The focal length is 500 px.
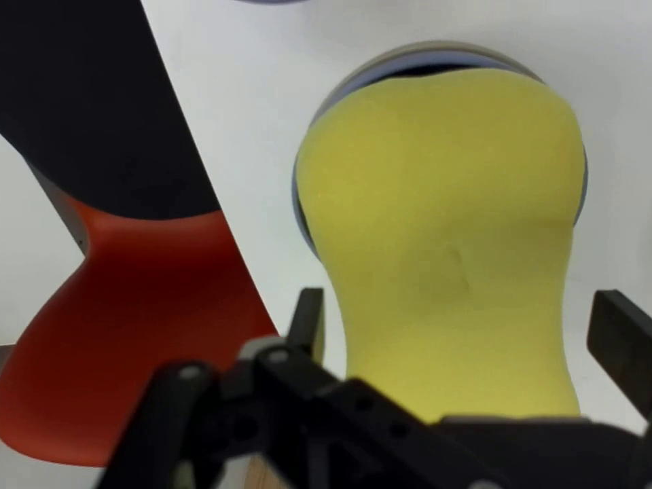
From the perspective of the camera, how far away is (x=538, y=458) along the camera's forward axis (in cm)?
8.3

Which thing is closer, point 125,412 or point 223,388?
point 223,388

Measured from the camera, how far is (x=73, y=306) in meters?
0.738

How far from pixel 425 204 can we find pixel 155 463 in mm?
151

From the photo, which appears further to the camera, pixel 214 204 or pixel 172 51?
pixel 214 204

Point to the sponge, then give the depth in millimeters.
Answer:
[446,237], 214 millimeters

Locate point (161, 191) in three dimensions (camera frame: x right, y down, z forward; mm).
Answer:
(-244, -80, 769)

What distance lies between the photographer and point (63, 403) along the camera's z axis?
0.620 metres

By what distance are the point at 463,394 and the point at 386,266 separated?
0.074 meters

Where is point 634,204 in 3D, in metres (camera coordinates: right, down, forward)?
(0.218, -0.028, 0.337)

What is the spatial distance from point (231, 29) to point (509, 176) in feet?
0.672

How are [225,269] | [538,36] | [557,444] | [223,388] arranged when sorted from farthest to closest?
[225,269], [538,36], [223,388], [557,444]

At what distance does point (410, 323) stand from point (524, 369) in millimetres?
59

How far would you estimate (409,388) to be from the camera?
0.236 metres

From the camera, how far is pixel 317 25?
306 mm

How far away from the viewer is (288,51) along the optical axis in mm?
317

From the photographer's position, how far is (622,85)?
29.5 cm

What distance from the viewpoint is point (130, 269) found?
79.2cm
